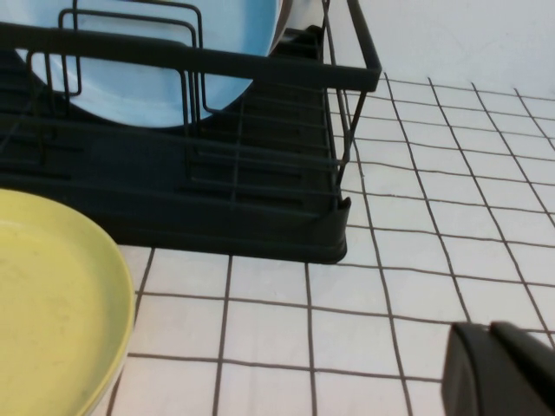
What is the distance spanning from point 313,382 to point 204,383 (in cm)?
5.9

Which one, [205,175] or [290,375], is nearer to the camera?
[290,375]

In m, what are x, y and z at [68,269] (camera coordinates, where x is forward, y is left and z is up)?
(0.303, 0.116, -0.032)

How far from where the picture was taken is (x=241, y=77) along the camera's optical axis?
0.27 meters

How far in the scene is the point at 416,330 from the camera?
1.059 ft

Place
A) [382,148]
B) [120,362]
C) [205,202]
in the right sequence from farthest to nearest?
1. [382,148]
2. [205,202]
3. [120,362]

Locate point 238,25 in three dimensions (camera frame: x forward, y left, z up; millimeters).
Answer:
(373, 23, 134)

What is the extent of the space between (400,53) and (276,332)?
39.0cm

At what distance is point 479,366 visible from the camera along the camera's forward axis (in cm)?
9.2

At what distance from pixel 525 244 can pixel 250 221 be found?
218 mm

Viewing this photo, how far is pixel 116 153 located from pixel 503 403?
1.117 ft

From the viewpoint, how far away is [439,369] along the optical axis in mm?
304

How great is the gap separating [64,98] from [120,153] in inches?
2.25

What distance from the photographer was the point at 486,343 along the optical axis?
0.330ft

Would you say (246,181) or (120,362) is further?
(246,181)

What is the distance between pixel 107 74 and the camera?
15.15 inches

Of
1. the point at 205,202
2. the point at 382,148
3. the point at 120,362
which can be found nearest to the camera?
the point at 120,362

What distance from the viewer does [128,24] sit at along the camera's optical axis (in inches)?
14.54

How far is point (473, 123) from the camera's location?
53.2 centimetres

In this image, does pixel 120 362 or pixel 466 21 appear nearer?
pixel 120 362

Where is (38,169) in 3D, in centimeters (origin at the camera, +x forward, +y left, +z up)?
(35.9, 15.8, 3.0)

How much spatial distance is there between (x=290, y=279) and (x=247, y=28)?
0.18 m

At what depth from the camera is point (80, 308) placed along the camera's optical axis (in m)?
0.28
